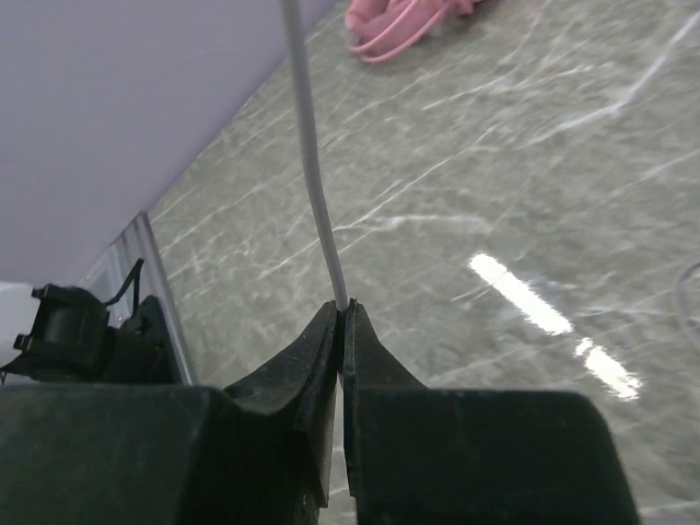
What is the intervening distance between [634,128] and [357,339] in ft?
1.02

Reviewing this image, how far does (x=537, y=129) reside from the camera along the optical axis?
0.36 meters

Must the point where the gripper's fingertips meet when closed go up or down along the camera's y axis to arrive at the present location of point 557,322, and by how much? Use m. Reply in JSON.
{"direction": "down", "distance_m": 0.023}

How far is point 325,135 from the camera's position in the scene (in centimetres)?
51.3

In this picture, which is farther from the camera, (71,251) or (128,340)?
(71,251)

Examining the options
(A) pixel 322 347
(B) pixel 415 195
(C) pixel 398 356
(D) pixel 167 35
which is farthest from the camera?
(D) pixel 167 35

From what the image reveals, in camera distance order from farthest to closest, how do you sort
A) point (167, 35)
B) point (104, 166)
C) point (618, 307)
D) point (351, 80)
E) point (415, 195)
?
1. point (104, 166)
2. point (167, 35)
3. point (351, 80)
4. point (415, 195)
5. point (618, 307)

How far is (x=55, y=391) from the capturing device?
0.04m

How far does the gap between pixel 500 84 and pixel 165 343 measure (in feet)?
1.49

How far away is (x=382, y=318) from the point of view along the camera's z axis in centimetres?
36.1

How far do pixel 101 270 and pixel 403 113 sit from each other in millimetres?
538

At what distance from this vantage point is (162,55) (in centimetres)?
58.0

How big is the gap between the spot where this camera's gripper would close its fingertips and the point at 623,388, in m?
0.20

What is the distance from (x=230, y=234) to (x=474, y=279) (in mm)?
323

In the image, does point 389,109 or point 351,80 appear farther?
point 351,80

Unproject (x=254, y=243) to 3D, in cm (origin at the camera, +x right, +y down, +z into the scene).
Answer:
(-12.1, -2.0, 50.1)

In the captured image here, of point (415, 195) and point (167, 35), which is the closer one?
point (415, 195)

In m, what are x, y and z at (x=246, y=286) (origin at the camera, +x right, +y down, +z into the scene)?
(-0.123, 0.028, 0.475)

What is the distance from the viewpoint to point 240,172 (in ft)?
1.91

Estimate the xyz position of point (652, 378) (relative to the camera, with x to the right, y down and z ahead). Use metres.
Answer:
(0.169, 0.068, 0.245)

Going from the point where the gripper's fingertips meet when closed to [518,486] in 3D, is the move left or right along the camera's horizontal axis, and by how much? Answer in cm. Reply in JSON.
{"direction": "right", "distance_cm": 1.6}

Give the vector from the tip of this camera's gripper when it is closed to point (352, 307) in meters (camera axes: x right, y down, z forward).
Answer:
(0.004, -0.003, -0.010)

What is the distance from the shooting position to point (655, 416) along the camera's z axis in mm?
237

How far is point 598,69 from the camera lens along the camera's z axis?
1.142ft

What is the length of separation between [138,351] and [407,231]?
317 mm

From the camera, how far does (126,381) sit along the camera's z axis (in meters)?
0.45
